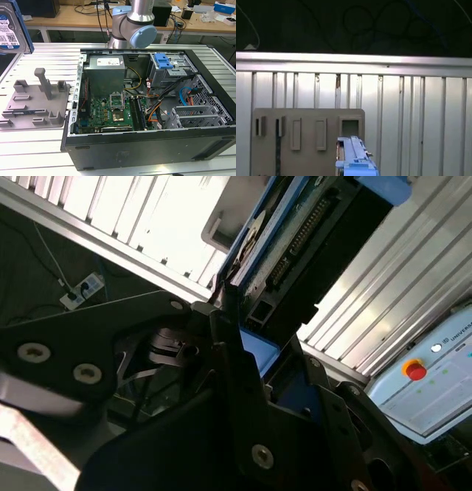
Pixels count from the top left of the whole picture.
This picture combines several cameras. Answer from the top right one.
the disk at 355,154 camera distance ... 7 inches
range to the tray at 305,170 ... 17 inches
depth to the surface at 373,61 ... 19 inches
3D distance between the surface at 295,173 and the disk at 355,154 ... 12 inches
